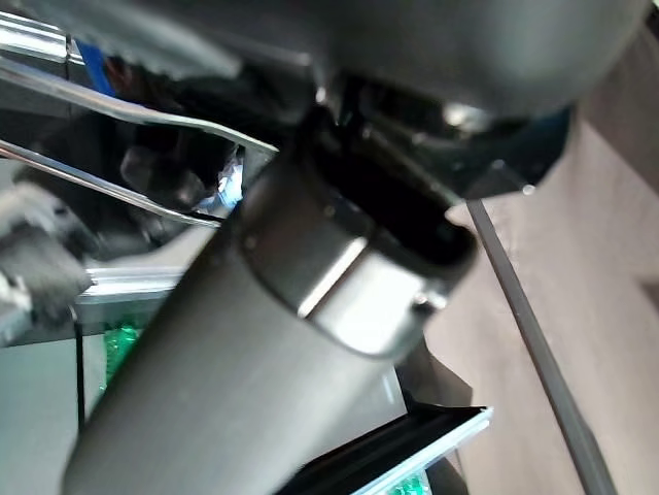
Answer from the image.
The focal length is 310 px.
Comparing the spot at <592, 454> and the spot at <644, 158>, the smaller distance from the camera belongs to the spot at <644, 158>.
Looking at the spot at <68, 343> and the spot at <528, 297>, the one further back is the spot at <528, 297>.
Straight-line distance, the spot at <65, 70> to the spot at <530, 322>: 119.9 cm.
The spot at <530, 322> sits 87.4 cm from the camera.
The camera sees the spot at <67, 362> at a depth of 61.5 cm.
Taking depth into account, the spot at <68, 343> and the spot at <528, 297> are 112.3 cm apart.
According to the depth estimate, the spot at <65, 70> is 53.3 cm from the camera.
